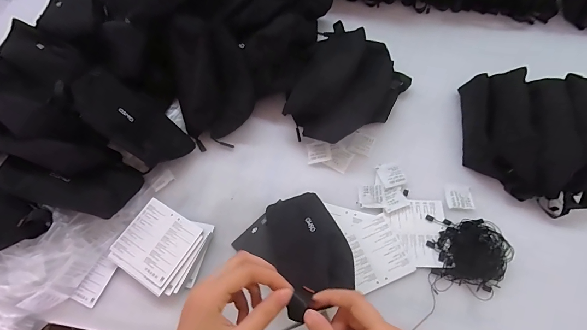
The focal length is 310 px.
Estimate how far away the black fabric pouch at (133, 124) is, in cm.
48.5
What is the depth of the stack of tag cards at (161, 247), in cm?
44.5
